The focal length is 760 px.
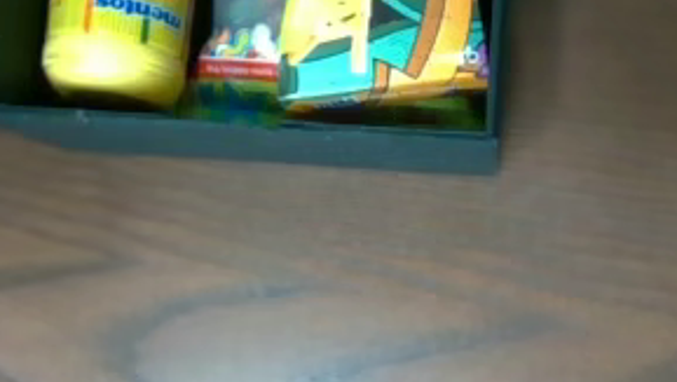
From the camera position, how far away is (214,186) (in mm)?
365

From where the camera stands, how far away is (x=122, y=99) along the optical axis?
33.3 cm

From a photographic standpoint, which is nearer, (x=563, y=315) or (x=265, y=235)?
(x=563, y=315)

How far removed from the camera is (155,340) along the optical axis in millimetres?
359

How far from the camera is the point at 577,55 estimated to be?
0.342m

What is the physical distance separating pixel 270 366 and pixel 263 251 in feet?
0.173

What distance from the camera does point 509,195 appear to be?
0.339m

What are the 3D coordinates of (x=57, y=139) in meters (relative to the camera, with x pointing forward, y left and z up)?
(0.363, 0.125, 0.022)

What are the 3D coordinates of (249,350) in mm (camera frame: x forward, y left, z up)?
(351, 40, -73)

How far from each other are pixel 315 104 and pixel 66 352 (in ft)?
0.574

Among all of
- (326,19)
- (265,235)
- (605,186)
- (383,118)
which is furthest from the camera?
(265,235)

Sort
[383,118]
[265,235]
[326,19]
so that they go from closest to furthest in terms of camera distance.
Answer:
[326,19]
[383,118]
[265,235]

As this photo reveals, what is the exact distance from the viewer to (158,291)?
363 mm

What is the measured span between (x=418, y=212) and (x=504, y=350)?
7.4 cm

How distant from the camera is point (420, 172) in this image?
347 mm

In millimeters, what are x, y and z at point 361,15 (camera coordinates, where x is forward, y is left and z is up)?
(287, -10, 64)

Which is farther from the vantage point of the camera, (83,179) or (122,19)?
(83,179)

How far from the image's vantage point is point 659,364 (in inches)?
12.44

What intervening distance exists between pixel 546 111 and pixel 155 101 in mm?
170

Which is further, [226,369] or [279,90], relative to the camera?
[226,369]

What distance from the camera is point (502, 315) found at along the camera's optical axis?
1.089 feet

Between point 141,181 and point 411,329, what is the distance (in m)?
0.144

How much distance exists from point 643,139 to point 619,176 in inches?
0.79
